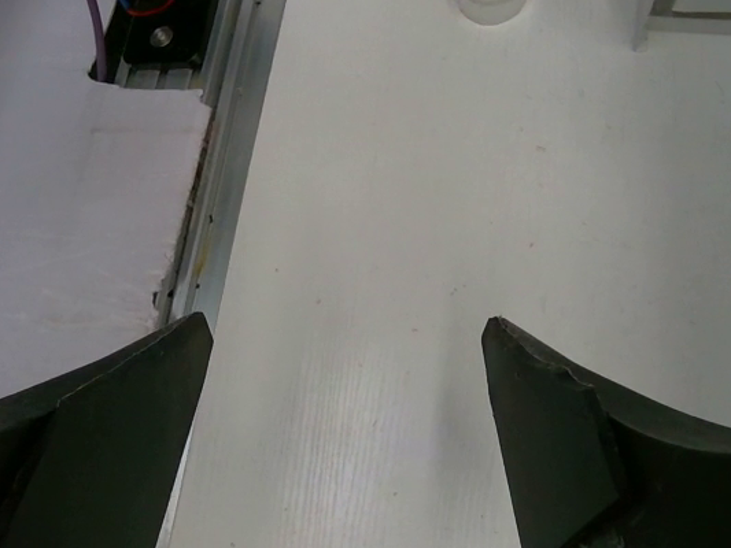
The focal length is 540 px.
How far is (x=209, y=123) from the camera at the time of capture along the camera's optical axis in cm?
41.4

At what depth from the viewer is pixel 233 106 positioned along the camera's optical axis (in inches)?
16.88

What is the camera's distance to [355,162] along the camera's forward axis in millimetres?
375

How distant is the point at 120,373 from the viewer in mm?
100

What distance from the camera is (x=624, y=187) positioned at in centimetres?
33.1

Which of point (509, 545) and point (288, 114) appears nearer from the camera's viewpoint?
point (509, 545)

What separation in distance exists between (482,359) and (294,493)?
0.452ft

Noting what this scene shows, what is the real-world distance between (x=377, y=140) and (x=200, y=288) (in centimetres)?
16.5

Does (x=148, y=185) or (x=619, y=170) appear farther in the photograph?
(x=148, y=185)

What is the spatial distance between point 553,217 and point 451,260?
69 millimetres

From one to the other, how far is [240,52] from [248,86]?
3.7cm

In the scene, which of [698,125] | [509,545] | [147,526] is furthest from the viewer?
[698,125]

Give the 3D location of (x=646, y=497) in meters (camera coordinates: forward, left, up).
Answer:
(0.064, -0.034, -0.027)

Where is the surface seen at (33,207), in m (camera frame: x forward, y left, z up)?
(0.423, 0.264, 0.053)

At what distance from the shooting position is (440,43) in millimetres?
388

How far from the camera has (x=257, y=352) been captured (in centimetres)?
35.0

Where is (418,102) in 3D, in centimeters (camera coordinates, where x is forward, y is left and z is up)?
(37.8, -3.8, 12.1)

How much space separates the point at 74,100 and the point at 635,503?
50.4 cm

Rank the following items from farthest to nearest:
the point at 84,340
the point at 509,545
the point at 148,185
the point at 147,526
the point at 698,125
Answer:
the point at 148,185, the point at 84,340, the point at 698,125, the point at 509,545, the point at 147,526

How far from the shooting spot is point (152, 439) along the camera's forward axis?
0.11 meters

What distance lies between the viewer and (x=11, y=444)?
68mm

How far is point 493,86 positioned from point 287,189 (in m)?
0.16

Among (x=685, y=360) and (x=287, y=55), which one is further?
(x=287, y=55)
